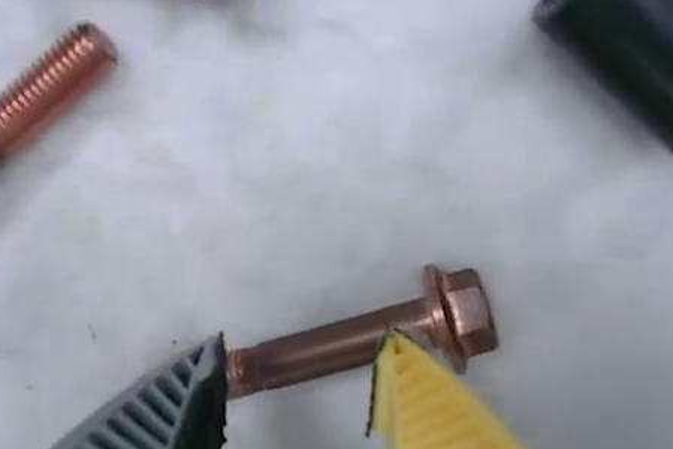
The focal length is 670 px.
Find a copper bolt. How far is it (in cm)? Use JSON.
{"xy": [362, 334], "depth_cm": 12.2}
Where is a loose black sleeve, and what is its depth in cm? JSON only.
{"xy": [646, 44], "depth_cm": 9.5}
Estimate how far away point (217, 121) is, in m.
0.12
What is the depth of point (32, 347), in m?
0.13
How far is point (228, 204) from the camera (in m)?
0.12
